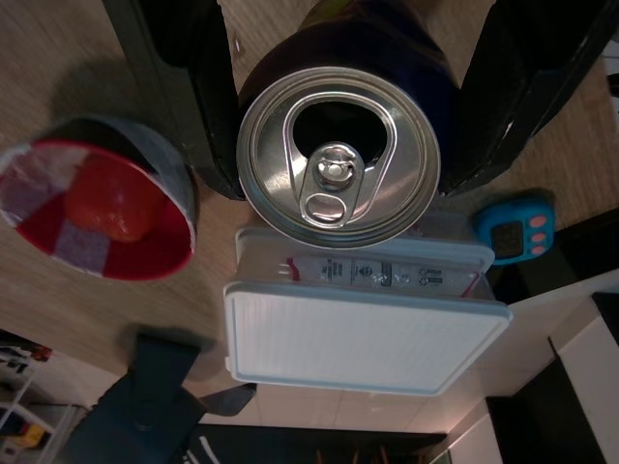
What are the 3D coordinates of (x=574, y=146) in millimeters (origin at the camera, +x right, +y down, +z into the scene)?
(189, -66, 271)

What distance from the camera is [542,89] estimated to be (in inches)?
2.52

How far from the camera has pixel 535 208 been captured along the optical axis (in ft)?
1.018

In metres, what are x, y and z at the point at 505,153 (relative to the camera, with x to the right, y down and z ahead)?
(0.039, -0.017, 0.077)

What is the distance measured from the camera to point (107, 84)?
24.4 cm

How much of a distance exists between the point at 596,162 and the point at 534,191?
1.75 inches

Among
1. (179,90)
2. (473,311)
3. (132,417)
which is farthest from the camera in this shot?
(132,417)

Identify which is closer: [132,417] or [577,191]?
[577,191]

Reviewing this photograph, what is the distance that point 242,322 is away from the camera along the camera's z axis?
11.40 inches

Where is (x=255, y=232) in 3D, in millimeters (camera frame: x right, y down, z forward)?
(-43, -5, 303)

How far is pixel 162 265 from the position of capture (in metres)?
0.310

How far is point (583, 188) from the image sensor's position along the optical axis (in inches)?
11.76

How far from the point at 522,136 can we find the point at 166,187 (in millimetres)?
207

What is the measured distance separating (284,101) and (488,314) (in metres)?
0.249

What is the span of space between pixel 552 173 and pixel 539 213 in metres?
0.036

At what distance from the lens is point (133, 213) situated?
0.941 feet

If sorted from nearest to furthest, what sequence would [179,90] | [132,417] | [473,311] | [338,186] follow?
1. [179,90]
2. [338,186]
3. [473,311]
4. [132,417]

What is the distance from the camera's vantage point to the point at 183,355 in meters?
0.556

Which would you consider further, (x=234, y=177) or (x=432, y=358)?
(x=432, y=358)

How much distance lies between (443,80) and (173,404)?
563 millimetres

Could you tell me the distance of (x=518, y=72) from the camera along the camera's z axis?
0.065 metres

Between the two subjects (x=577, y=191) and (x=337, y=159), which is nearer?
(x=337, y=159)

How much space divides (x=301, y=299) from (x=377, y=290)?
0.056 meters
